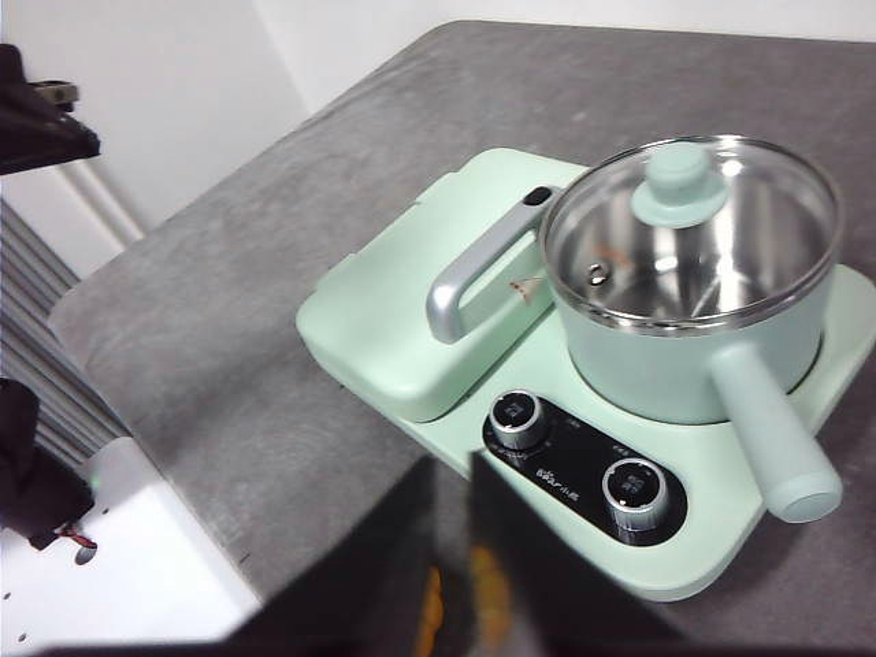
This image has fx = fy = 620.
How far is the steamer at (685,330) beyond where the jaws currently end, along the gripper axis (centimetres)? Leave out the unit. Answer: 17.9
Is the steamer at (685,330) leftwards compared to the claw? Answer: No
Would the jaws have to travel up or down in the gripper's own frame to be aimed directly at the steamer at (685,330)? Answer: down
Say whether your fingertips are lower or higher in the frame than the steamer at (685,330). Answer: Lower
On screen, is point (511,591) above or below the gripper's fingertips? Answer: Below
